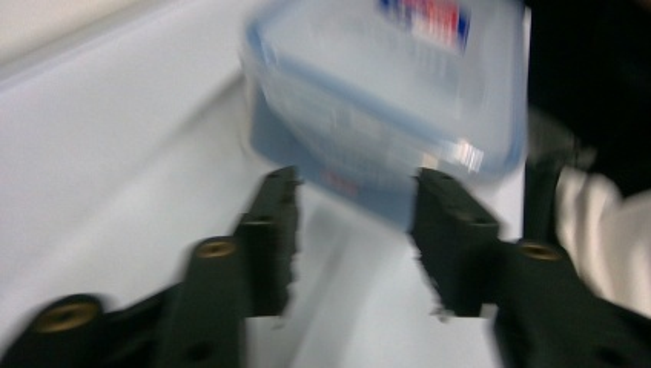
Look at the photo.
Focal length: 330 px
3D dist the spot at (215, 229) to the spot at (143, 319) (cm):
8.7
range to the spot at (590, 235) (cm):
19.9
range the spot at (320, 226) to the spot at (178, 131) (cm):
8.7
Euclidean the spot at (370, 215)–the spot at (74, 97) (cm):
16.0
